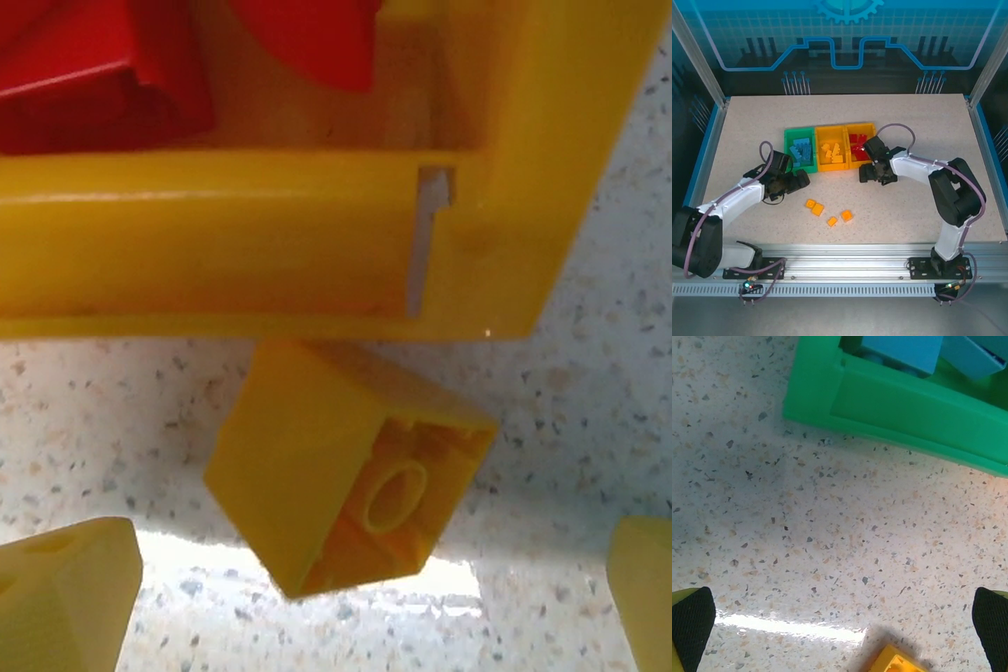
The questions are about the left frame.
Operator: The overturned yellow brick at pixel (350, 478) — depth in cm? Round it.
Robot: Somewhere near 7 centimeters.
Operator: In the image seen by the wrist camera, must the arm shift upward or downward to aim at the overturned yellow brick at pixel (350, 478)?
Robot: Head up to aim at the overturned yellow brick at pixel (350, 478).
